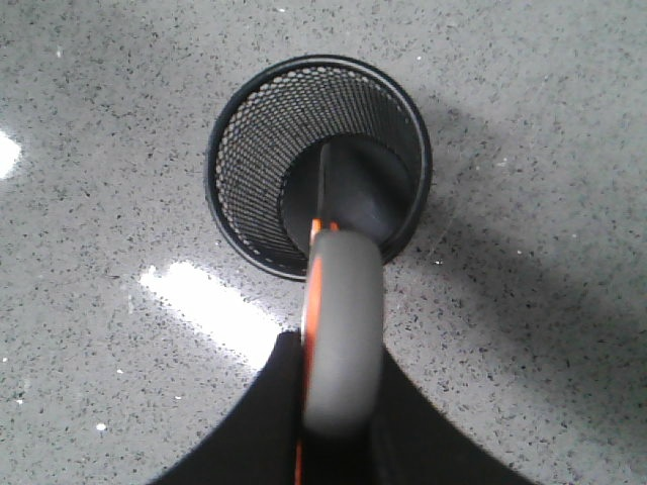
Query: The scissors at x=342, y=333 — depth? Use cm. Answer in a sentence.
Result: The depth of the scissors at x=342, y=333 is 7.2 cm.
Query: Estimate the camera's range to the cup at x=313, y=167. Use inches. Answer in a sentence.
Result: The cup at x=313, y=167 has a depth from the camera of 11.0 in.
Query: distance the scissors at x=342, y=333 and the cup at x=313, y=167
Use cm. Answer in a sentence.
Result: The direct distance between the scissors at x=342, y=333 and the cup at x=313, y=167 works out to 21.4 cm.
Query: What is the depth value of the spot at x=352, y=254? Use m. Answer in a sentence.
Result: The camera sees the spot at x=352, y=254 at a depth of 0.079 m.
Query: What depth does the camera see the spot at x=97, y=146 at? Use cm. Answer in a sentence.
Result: Along the camera's viewing axis, the spot at x=97, y=146 is 31.4 cm out.
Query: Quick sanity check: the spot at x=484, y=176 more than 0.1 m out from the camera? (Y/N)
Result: Y
